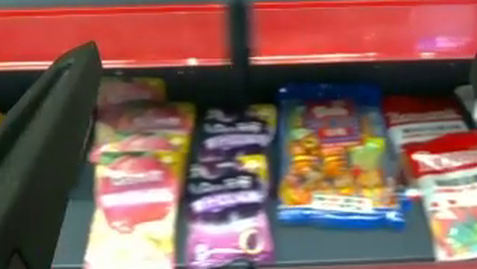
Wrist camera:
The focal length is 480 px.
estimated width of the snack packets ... 117mm
